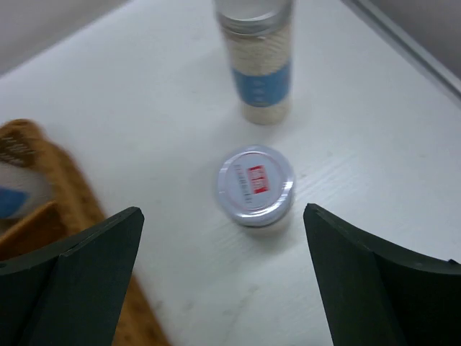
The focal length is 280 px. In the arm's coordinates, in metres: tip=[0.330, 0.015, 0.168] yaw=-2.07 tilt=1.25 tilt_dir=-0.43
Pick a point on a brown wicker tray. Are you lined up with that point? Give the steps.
Brown wicker tray: pixel (74, 210)
Spot straight below the gripper: (257, 247)
Offset right in the image ≈ -0.165 m
Offset up in the image ≈ 0.031 m
Image right, in the arm's axes = (cos(yaw), sin(yaw)) = (cos(-2.07), sin(-2.07)) = (-0.479, -0.878)
Image up, in the arm's axes = (-sin(yaw), cos(yaw)) = (0.878, -0.479)
Move = offset right · image right + offset up · image up = -0.165 · (-0.479, -0.878) + 0.031 · (0.878, -0.479) = (0.106, 0.130) m
Target = tip + move = (0.330, 0.015) + (0.106, 0.130) = (0.436, 0.145) m
Distance to move = √(0.106² + 0.130²) = 0.168 m
Lined up (within 0.02 m)? 0.168 ≥ 0.02, so no
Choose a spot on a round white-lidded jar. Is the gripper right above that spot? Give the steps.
Round white-lidded jar: pixel (255, 190)
Spot straight below the gripper: (257, 247)
Offset right in the image ≈ 0.011 m
Offset up in the image ≈ 0.030 m
Image right, in the arm's axes = (cos(yaw), sin(yaw)) = (cos(-2.07), sin(-2.07)) = (-0.479, -0.878)
Image up, in the arm's axes = (-sin(yaw), cos(yaw)) = (0.878, -0.479)
Move = offset right · image right + offset up · image up = 0.011 · (-0.479, -0.878) + 0.030 · (0.878, -0.479) = (0.021, -0.024) m
Target = tip + move = (0.330, 0.015) + (0.021, -0.024) = (0.351, -0.009) m
Distance to move = √(0.021² + (-0.024)²) = 0.032 m
Lined up (within 0.02 m)? 0.032 ≥ 0.02, so no
